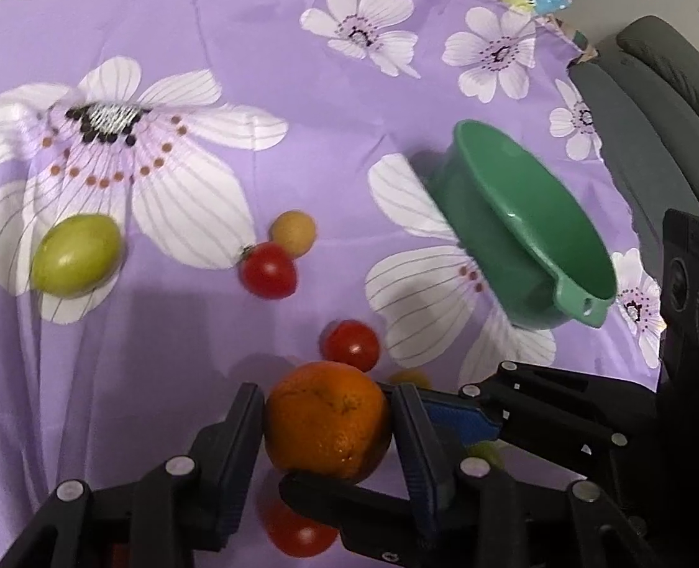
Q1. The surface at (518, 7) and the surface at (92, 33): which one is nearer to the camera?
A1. surface at (92, 33)

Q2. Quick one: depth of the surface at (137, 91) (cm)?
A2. 23.5

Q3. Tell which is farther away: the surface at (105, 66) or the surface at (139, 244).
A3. surface at (105, 66)

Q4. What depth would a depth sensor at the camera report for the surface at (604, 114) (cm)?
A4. 73.0

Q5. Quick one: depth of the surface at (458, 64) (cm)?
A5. 67.5

